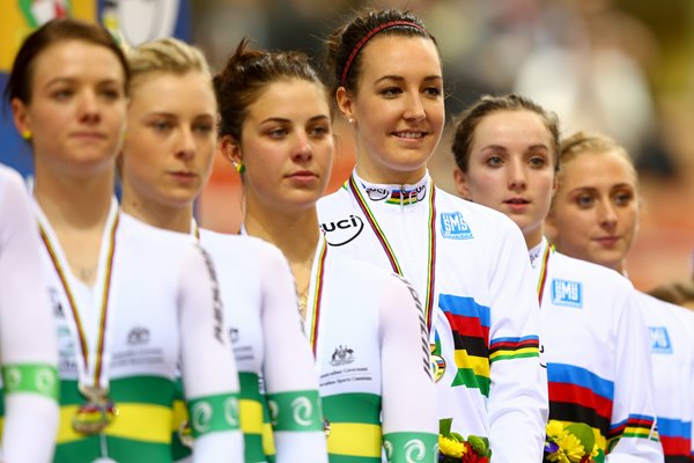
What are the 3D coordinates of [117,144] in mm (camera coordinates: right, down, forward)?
(-585, -222, 8273)

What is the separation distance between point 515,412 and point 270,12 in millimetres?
18401

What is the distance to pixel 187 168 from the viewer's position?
347 inches

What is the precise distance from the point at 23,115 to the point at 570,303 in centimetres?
482

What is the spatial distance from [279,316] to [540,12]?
975 inches

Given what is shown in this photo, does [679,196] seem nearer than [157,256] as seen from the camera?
No

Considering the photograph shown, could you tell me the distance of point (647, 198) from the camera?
3303cm

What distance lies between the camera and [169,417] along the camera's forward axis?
27.9 feet

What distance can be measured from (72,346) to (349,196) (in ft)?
11.6

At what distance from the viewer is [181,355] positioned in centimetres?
854

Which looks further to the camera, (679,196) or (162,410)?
(679,196)

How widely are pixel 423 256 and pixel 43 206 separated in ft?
10.1

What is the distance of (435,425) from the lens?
9.59 meters

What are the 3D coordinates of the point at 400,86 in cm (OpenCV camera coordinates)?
(19, -51, 1135)

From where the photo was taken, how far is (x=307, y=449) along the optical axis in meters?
8.87

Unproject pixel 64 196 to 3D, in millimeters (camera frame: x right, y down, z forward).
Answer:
(-728, -91, 8359)

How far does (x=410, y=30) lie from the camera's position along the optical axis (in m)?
11.6

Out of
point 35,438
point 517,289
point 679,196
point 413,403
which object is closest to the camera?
point 35,438

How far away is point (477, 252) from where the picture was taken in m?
11.4

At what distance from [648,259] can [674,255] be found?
76 cm

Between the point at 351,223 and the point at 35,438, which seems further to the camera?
the point at 351,223

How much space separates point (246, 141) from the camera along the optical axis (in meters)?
9.93

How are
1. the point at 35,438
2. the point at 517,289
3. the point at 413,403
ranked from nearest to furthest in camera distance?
1. the point at 35,438
2. the point at 413,403
3. the point at 517,289
